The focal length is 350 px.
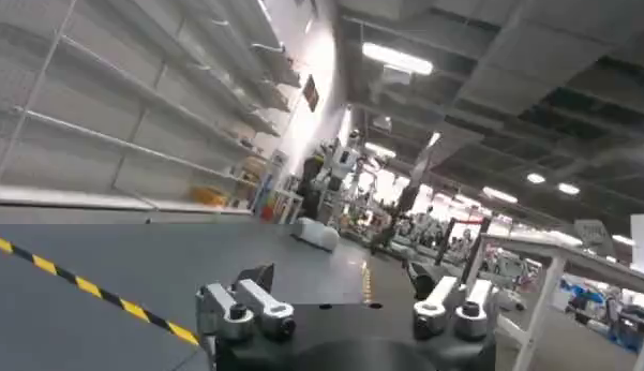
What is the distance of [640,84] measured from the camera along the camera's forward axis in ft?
15.08

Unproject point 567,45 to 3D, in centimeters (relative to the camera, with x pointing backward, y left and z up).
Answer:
(-400.7, -287.4, 163.5)

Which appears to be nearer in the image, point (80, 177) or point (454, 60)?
point (80, 177)

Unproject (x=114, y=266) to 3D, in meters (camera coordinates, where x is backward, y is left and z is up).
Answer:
(-1.409, 0.840, -0.327)

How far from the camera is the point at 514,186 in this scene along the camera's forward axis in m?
7.99

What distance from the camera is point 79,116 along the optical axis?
1.79 m

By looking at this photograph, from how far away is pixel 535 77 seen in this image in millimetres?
4955

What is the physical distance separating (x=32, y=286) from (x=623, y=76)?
6419 millimetres

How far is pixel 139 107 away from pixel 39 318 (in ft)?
5.28

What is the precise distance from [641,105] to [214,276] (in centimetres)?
577.9

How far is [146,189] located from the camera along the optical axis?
99.71 inches

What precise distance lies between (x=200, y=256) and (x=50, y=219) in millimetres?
755

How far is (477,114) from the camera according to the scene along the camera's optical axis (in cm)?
716.2

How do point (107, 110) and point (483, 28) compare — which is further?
point (483, 28)

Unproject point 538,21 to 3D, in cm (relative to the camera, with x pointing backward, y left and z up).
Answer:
(-385.8, -243.7, 183.6)

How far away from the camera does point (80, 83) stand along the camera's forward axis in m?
1.73

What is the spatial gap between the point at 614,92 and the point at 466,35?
2.16m

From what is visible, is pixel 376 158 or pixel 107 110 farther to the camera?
pixel 376 158

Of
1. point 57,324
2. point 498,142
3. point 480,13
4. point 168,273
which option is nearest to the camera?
point 57,324

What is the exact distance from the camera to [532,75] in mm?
4936

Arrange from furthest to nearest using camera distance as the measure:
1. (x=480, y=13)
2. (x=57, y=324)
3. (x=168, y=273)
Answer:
(x=480, y=13) > (x=168, y=273) > (x=57, y=324)

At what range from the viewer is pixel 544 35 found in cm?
404.1

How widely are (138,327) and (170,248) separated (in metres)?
1.02
